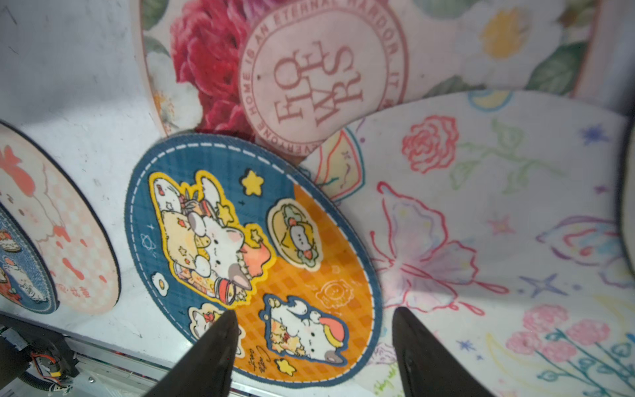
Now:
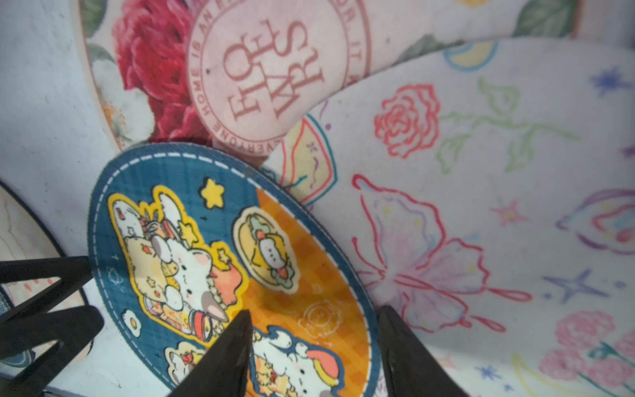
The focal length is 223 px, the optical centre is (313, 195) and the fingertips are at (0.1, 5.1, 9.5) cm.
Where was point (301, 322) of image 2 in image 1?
[318, 295]
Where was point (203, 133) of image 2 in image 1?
[247, 129]
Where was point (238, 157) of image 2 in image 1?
[279, 156]
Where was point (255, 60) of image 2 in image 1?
[303, 74]
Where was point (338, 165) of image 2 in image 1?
[366, 172]
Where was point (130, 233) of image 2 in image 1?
[168, 208]
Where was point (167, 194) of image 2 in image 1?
[209, 178]
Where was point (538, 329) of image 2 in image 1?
[510, 315]
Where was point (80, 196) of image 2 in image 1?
[120, 169]
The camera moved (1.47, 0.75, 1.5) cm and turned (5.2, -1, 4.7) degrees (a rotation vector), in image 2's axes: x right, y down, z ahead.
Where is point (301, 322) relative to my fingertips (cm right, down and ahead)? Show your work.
Same point in image 1: (318, 295)
Lens distortion: small
With the camera's turn undone = (318, 295) rotated by (-5.2, 1, -4.7) degrees = (332, 320)
Disparity in x = 332 - 301 = 31 px
Pixels from centre = 332 - 313 = 19 px
Depth = (focal length · move right - pixels from centre · move ahead) / disparity = (223 · 1.47 - 19 · 1.5) / 31 = (327.81 - 28.5) / 31 = 299.31 / 31 = 9.7 cm
Right of the camera ≈ -0.5 cm
Down from the camera ≈ 5.2 cm
Offset = (right, down, depth) - fingertips = (-0.5, 5.2, 9.7) - (0.1, 5.1, 9.5) = (-0.6, 0.1, 0.2) cm
Is that point where the fingertips would close? yes
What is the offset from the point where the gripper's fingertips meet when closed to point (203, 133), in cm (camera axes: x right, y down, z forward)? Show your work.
Same point in image 1: (247, 129)
Lens distortion: small
With the camera's turn undone = (247, 129) rotated by (-5.2, 1, -4.7) degrees = (248, 156)
Disparity in x = 248 - 203 = 45 px
Pixels from centre = 248 - 313 = -65 px
Depth = (focal length · move right - pixels from centre · move ahead) / disparity = (223 · 1.47 - (-65) · 1.5) / 45 = (327.81 - (-97.5)) / 45 = 425.31 / 45 = 9.5 cm
Right of the camera = (x - centre x) · depth / focal length = (203 - 313) · 9.5 / 223 = -4.7 cm
Down from the camera = (y - centre y) · depth / focal length = (133 - 195) · 9.5 / 223 = -2.6 cm
Offset = (right, down, depth) - fingertips = (-4.7, -2.6, 9.5) - (0.1, 5.1, 9.5) = (-4.8, -7.7, 0.0) cm
Is that point where the fingertips would close? no
